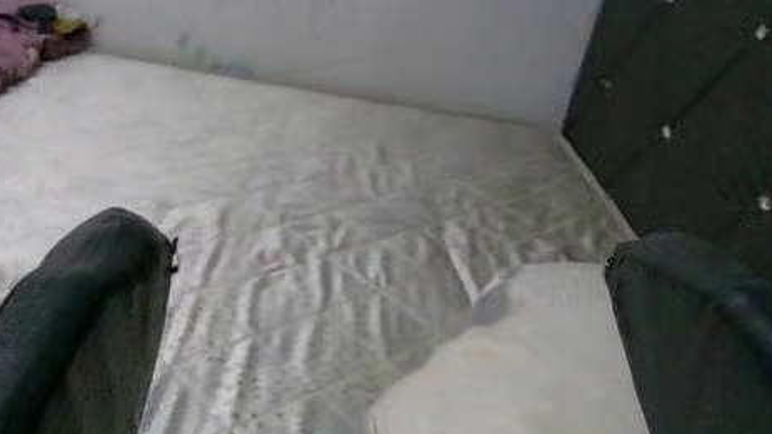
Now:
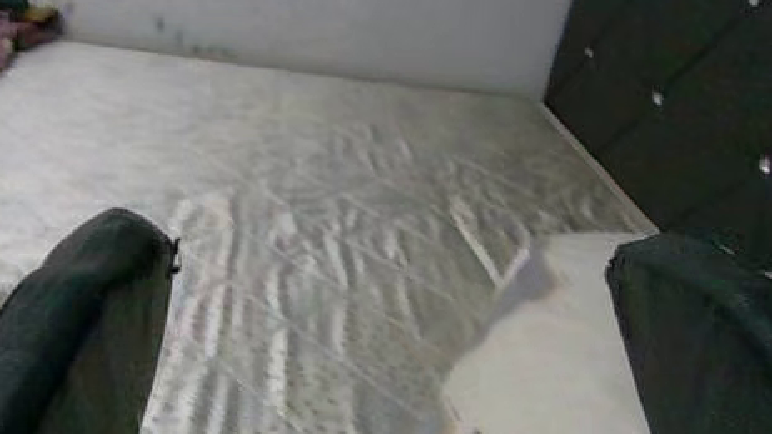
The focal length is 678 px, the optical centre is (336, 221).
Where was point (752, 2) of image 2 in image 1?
[759, 36]
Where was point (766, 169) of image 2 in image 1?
[765, 207]
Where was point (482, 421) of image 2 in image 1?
out of view
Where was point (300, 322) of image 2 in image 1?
[265, 336]
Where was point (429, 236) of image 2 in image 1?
[415, 258]
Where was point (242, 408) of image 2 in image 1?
[188, 415]
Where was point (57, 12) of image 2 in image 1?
[85, 25]
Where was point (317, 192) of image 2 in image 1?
[310, 209]
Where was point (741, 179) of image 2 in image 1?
[741, 215]
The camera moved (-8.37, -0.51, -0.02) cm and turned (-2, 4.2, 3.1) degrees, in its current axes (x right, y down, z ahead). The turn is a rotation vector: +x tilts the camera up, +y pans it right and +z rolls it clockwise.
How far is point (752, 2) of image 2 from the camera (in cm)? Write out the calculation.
Match in image 1: (759, 36)
Lens distortion: small
Corrected for the turn = (759, 36) rotated by (2, -4.2, -3.1) degrees = (686, -2)
Parallax in x = 686 - 752 = -66 px
Pixels from centre = 686 - 336 = 350 px
Depth = (focal length * move right - pixels from centre * move ahead) / parallax = (678 * (-8.37) - 350 * (-0.02)) / (-66) = (-5674.86 - (-7)) / (-66) = -5667.86 / (-66) = 85.9 cm
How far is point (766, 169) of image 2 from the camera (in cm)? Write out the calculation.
Match in image 1: (765, 207)
Lens distortion: small
Corrected for the turn = (765, 207) rotated by (2, -4.2, -3.1) degrees = (697, 163)
Parallax in x = 697 - 766 = -69 px
Pixels from centre = 697 - 336 = 361 px
Depth = (focal length * move right - pixels from centre * move ahead) / parallax = (678 * (-8.37) - 361 * (-0.02)) / (-69) = (-5674.86 - (-7.22)) / (-69) = -5667.64 / (-69) = 82.1 cm
